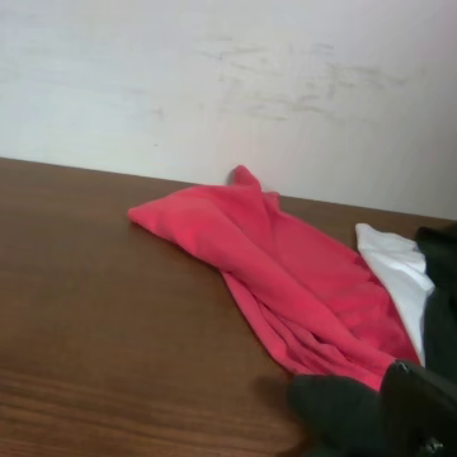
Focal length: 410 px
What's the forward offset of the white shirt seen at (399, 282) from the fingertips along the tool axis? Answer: Something like 28.5 centimeters.
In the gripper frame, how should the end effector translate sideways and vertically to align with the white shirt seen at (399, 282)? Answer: It's 21.2 centimeters right and 15.2 centimeters down.
